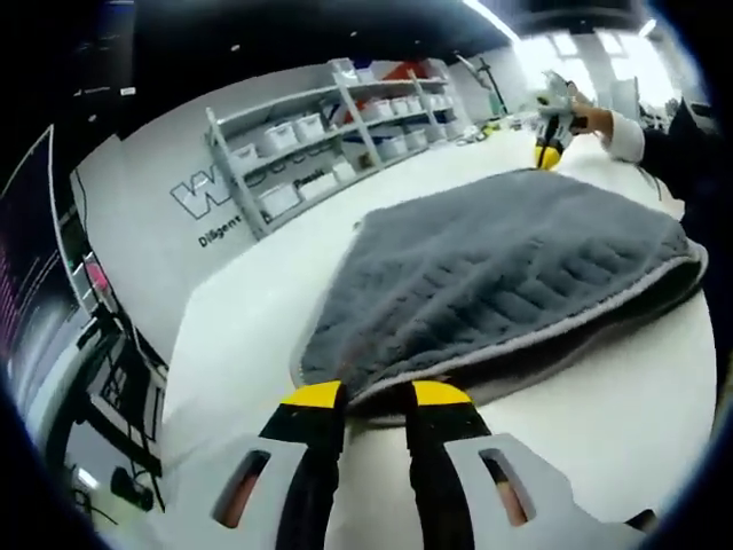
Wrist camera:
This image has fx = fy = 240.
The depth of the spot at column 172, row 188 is 175.3 cm.
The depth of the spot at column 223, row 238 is 222.5 cm.
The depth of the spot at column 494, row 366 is 10.7 cm.
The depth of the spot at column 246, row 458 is 5.0 cm.
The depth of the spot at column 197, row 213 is 199.4 cm.
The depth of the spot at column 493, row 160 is 52.3 cm.
